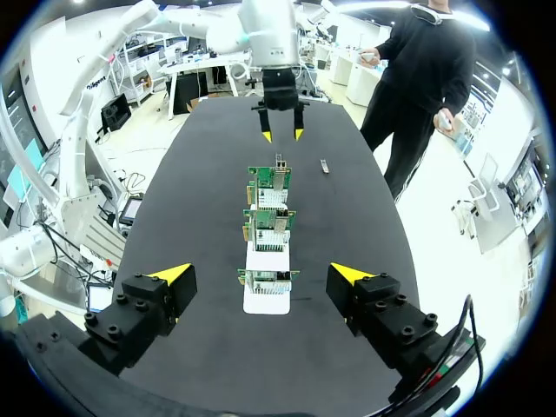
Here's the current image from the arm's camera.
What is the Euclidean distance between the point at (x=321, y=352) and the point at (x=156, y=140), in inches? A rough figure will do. 94 inches.
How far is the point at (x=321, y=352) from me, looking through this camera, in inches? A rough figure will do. 9 inches.
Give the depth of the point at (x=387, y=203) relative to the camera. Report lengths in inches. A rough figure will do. 16 inches.
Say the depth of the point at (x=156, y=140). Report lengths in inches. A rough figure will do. 73 inches.
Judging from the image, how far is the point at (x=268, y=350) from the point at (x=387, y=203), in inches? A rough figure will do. 17 inches.
